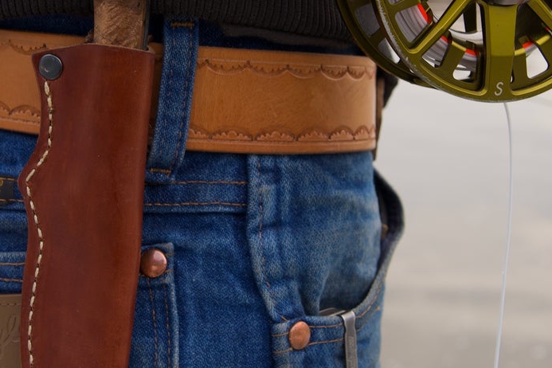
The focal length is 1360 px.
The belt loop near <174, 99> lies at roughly 19.2 inches from the camera.
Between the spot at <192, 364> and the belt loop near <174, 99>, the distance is 3.7 inches.
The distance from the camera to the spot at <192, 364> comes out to 18.9 inches.
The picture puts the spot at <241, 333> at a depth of 18.9 inches.
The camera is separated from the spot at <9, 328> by 19.1 inches.
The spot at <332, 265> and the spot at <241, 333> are 1.8 inches apart.
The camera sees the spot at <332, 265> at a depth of 19.9 inches.
